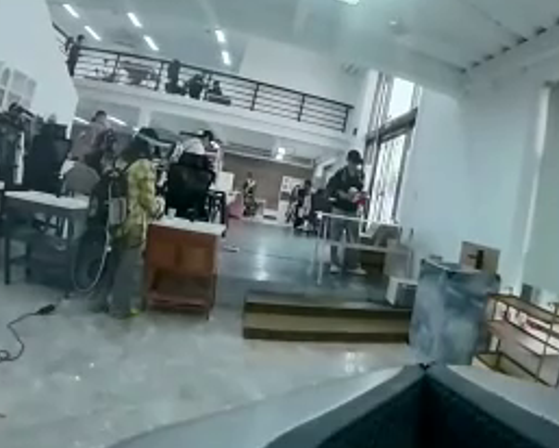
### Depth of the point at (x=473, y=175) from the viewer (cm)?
About 294.7 centimeters

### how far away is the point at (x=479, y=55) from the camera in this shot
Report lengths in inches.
About 104.5 inches

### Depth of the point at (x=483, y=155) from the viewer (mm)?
About 2790 millimeters

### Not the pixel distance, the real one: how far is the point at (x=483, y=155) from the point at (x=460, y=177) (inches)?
About 16.9 inches

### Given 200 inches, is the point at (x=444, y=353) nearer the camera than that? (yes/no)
Yes

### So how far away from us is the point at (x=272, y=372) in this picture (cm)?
About 225.6 centimeters

